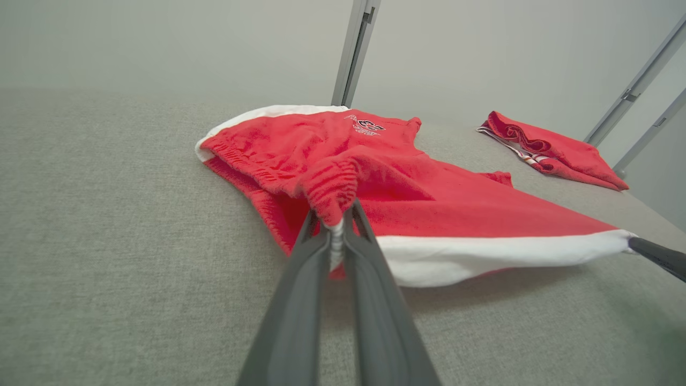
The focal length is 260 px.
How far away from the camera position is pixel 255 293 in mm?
159

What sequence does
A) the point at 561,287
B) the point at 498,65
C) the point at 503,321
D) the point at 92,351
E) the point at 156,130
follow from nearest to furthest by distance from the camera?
1. the point at 92,351
2. the point at 503,321
3. the point at 561,287
4. the point at 156,130
5. the point at 498,65

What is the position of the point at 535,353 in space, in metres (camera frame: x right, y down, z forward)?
(0.134, 0.116, 0.177)

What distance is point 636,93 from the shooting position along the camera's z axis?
935 mm

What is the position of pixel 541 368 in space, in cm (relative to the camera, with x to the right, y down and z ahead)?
(13.4, 12.3, 17.1)

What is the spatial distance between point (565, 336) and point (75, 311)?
0.315m

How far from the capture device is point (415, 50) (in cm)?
69.6

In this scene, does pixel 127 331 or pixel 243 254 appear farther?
pixel 243 254

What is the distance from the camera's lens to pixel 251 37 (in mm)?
586

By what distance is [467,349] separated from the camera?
0.168 meters

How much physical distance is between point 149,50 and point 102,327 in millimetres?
641

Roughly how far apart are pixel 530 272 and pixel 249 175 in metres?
0.255

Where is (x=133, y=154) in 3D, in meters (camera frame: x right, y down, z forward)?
(-0.186, -0.028, 0.230)

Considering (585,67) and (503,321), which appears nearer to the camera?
(503,321)

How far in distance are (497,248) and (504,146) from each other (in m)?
0.347

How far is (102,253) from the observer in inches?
6.11

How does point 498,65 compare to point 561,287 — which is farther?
point 498,65

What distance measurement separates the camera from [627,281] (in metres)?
0.254

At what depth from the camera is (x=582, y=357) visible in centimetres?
18.2

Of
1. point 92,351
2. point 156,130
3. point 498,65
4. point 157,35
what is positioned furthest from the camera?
point 498,65

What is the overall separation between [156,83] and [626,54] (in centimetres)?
140.5

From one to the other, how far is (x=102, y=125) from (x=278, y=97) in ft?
1.516

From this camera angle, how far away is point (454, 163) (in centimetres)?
34.9
